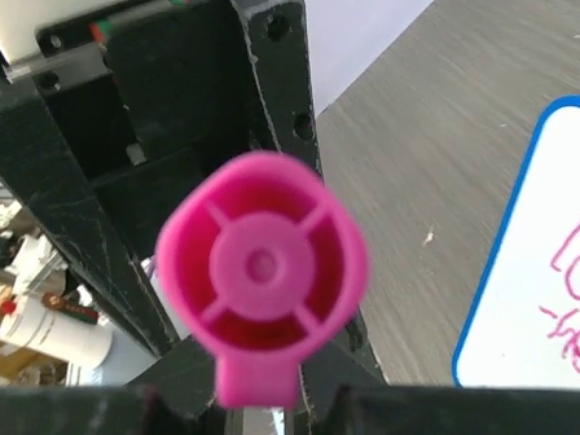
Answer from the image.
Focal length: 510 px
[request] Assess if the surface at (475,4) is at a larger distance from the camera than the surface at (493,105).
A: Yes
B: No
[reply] A
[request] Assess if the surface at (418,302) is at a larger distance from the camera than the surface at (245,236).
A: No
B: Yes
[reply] B
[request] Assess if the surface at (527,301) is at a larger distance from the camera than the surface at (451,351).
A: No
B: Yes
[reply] A
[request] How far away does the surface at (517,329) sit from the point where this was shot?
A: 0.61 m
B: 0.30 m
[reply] B
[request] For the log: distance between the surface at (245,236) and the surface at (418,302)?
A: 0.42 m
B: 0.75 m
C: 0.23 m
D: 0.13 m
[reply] A
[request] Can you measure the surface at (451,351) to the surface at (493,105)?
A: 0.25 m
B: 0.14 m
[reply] A
